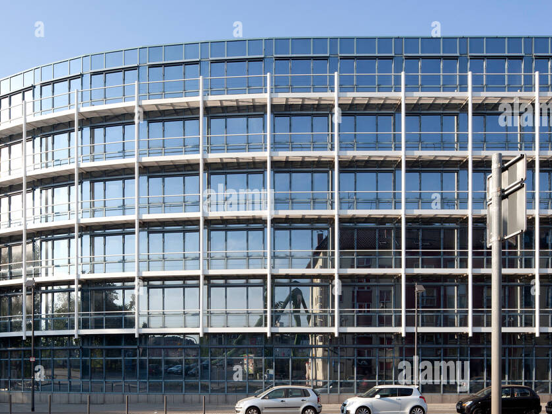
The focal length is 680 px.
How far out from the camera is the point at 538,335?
37.2 meters

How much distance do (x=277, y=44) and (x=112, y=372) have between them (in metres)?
20.4

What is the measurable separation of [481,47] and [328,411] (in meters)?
21.6

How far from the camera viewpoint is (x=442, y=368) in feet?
122

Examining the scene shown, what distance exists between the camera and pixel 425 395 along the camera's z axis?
120 ft

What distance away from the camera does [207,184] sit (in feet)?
124

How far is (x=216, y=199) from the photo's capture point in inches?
1479

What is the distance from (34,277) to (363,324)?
61.2ft

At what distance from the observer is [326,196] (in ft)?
124

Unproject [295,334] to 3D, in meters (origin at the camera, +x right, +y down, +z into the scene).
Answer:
(1.03, 6.93, 37.00)

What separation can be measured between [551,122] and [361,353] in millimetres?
16406

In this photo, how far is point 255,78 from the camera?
3813cm

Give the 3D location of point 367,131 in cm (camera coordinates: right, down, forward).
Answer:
(505, -417, 3833)

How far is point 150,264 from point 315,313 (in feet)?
31.2

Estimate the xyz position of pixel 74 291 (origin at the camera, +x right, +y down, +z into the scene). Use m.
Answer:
(-11.51, 4.80, 38.40)

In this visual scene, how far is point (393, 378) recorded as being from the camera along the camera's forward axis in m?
36.9

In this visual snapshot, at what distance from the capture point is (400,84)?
38335 millimetres

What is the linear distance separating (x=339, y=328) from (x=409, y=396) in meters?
9.79
